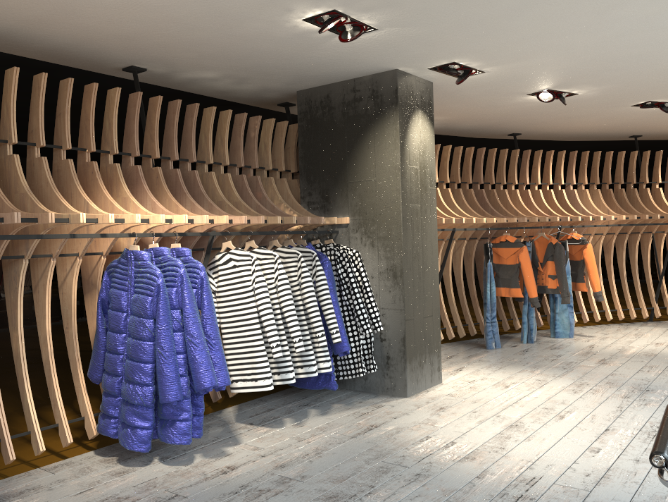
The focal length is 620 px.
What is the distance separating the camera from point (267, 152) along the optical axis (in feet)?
19.3

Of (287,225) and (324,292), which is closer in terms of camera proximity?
(324,292)

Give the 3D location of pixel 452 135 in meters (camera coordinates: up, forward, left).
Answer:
(1.63, 8.78, -1.68)

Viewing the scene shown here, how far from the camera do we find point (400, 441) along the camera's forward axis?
4160 millimetres

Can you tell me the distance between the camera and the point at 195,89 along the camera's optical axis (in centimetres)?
575

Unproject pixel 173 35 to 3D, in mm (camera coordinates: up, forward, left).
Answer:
(1461, 4238, 1090)

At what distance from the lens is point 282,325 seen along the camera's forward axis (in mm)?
4585

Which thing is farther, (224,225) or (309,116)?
(309,116)

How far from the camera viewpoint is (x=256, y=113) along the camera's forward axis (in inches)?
294

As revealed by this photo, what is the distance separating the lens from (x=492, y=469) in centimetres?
361

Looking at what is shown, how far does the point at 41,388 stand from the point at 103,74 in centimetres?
311

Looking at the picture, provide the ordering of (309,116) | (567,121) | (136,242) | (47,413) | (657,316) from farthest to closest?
(657,316)
(567,121)
(309,116)
(47,413)
(136,242)

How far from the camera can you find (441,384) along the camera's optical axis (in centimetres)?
572

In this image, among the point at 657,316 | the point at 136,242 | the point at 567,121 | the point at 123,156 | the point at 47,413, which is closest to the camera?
the point at 136,242

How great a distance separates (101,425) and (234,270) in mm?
1340

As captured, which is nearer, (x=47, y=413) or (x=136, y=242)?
(x=136, y=242)

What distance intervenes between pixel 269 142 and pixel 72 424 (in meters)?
2.93

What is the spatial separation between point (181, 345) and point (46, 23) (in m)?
2.19

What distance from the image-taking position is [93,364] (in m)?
4.16

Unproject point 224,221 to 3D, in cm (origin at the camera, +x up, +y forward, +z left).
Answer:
(21, 441, 77)

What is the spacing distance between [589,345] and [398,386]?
10.6ft

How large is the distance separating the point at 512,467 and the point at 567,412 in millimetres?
1284

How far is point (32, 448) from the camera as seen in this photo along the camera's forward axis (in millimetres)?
4328
